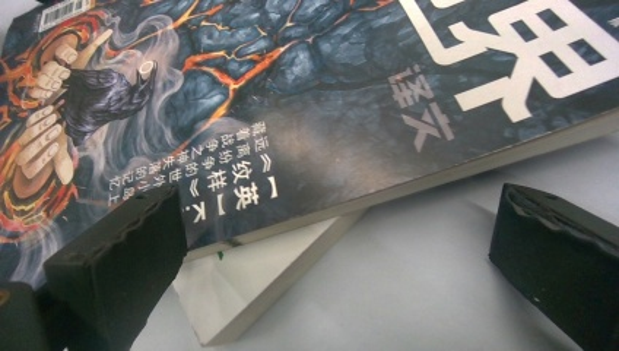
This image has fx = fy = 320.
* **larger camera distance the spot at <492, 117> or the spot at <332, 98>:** the spot at <332, 98>
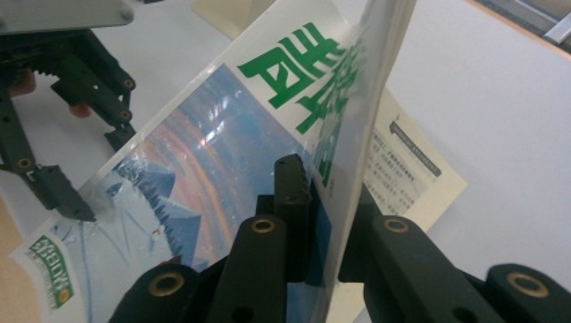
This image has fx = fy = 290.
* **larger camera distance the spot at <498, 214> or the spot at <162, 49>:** the spot at <162, 49>
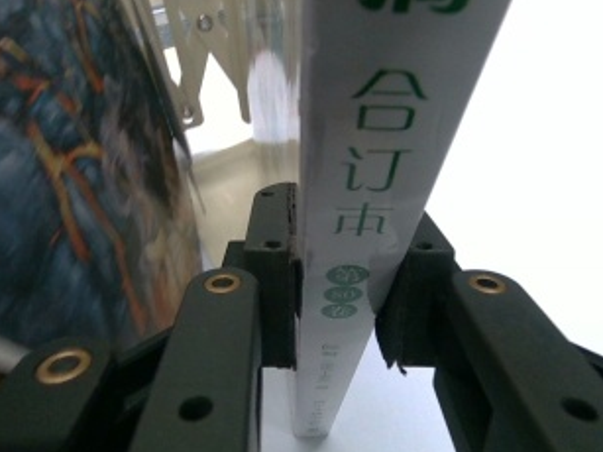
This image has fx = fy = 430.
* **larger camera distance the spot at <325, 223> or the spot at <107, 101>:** the spot at <107, 101>
